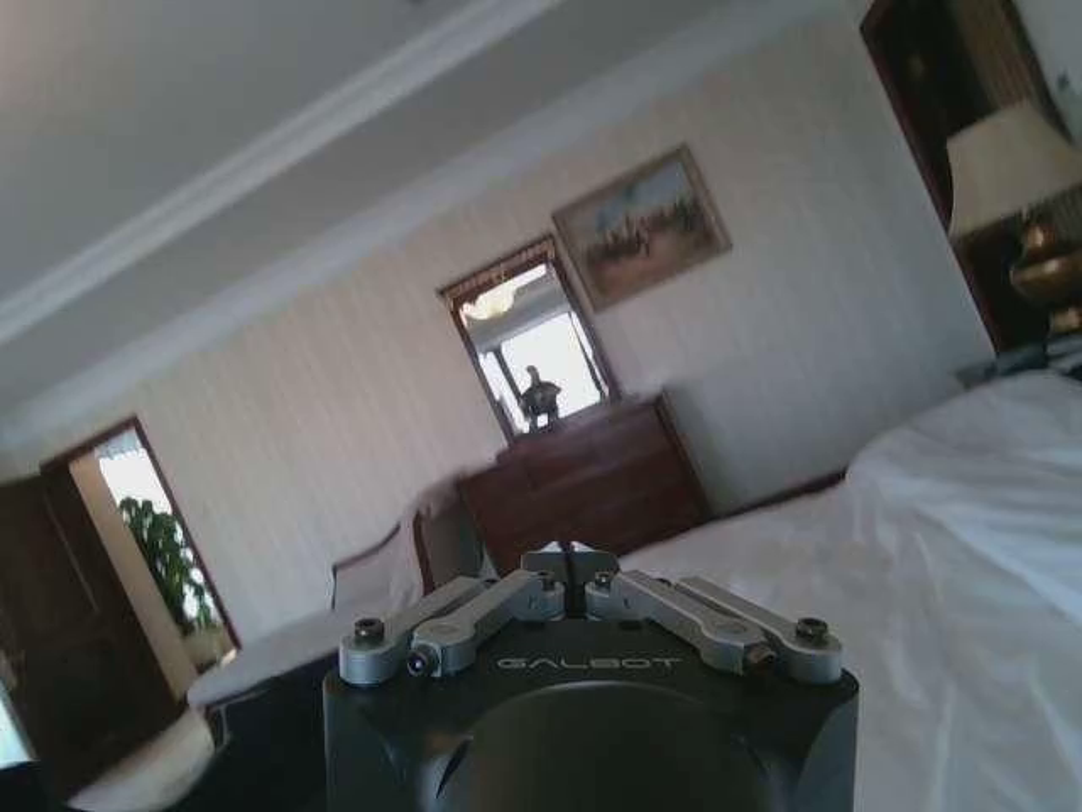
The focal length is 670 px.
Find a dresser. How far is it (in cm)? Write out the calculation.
Location: (606, 481)
Edge pixels: (481, 534), (684, 451)
Apparent size = sqrt((684 - 481)^2 + (534 - 451)^2) = 219 px
True size: about 110.7 cm
Distance from the camera = focal length * true size / apparent size = 670 * 110.7 / 219 = 338.7 cm
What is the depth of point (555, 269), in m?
3.586
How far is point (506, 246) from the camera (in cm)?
366.7
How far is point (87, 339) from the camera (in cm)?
371.2
